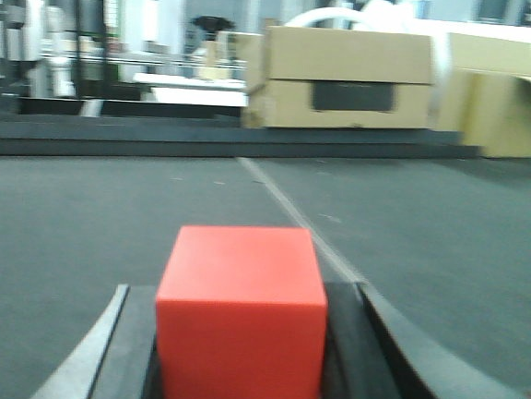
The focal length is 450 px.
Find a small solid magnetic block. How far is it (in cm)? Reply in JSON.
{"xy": [241, 299], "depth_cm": 9.0}
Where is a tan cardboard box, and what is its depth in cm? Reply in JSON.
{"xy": [312, 78], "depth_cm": 117.5}
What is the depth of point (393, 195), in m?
0.989
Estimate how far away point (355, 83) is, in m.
1.188
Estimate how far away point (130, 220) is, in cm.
77.2
